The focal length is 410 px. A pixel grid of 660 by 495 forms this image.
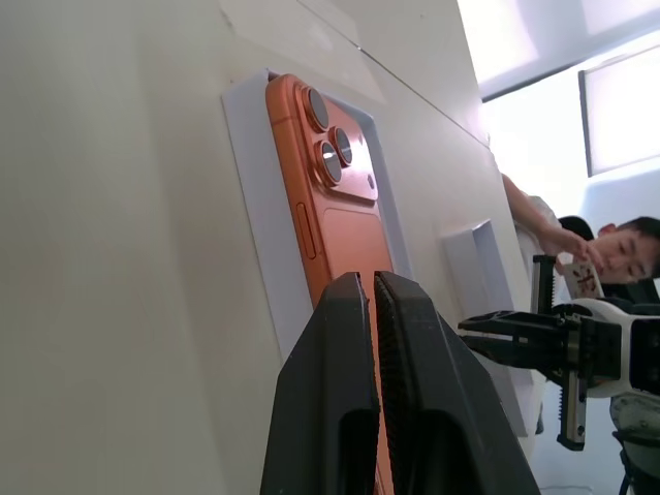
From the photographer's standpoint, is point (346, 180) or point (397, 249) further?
point (397, 249)

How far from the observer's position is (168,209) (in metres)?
0.131

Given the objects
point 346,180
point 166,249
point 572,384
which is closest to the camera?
point 166,249

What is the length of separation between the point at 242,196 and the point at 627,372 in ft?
0.822

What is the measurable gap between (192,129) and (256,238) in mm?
47

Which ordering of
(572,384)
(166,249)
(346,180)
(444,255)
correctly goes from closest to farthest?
1. (166,249)
2. (346,180)
3. (572,384)
4. (444,255)

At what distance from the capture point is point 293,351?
2.84 inches

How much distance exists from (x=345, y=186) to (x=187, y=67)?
76mm

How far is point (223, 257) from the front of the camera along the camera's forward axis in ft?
0.479

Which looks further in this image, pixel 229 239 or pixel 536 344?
pixel 536 344

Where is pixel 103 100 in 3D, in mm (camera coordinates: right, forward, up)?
(-68, 121, 44)

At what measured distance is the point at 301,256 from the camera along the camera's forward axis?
0.152m

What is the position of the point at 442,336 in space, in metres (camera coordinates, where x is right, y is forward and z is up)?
(0.019, 0.070, -0.015)

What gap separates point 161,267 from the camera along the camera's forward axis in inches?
4.83

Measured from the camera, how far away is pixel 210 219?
0.145 metres

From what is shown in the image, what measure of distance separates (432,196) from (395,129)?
0.080 metres

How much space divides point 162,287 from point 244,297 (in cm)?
3.5

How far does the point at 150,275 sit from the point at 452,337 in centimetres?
8.7

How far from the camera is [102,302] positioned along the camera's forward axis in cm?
10.5

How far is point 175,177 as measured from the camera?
136 millimetres

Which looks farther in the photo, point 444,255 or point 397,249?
point 444,255

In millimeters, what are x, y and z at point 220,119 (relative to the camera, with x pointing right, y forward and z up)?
(-44, 163, 51)

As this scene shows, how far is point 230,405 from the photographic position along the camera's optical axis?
0.131m
